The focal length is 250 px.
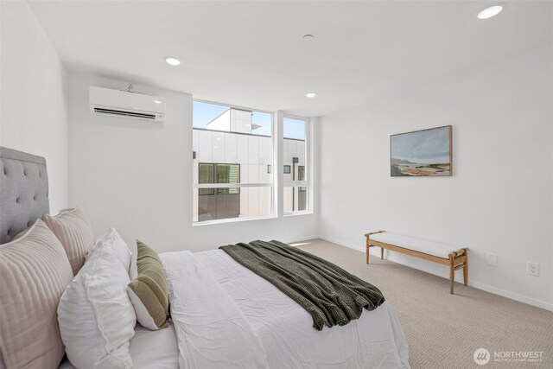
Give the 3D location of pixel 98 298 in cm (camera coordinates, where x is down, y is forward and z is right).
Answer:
(44, 97, -68)

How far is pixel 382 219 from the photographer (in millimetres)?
3986

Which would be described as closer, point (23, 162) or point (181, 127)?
point (23, 162)

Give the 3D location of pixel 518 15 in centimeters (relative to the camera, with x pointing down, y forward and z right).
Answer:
(-132, 199, 190)

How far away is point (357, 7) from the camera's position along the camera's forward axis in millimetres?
1871

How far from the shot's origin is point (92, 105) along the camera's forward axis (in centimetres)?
300

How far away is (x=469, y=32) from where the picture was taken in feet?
7.24

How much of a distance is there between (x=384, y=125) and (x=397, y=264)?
2.08 m

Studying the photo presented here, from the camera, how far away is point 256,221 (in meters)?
4.50

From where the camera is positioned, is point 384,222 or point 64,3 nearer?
point 64,3

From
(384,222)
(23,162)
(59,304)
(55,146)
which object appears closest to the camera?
(59,304)

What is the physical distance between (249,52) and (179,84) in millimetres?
1321

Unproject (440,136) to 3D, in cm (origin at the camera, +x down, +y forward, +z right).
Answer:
(-60, 320, 207)

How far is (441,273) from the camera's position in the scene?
3.25 m

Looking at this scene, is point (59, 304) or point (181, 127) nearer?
point (59, 304)

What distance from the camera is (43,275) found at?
932 mm

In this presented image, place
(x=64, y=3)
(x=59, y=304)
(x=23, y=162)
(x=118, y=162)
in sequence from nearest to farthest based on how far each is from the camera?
(x=59, y=304), (x=23, y=162), (x=64, y=3), (x=118, y=162)

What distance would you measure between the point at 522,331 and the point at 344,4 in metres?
2.96

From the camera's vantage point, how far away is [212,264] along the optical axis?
212 centimetres

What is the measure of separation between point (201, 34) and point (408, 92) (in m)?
2.86

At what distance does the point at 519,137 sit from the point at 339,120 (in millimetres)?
2613

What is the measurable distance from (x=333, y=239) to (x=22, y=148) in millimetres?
4461

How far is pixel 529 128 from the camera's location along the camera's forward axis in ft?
8.31
